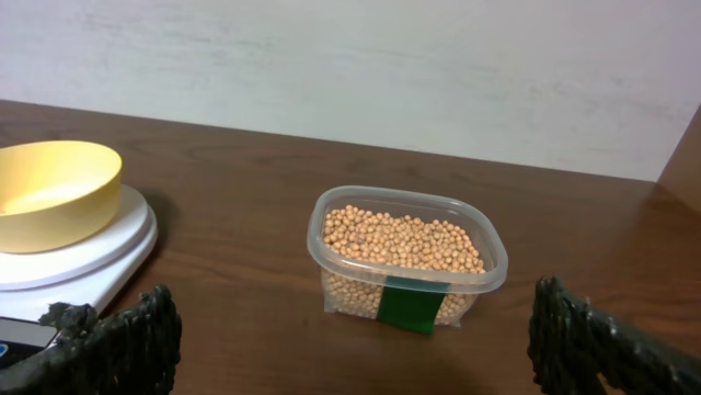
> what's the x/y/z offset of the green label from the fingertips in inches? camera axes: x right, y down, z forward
[2.0, 2.0, 7.3]
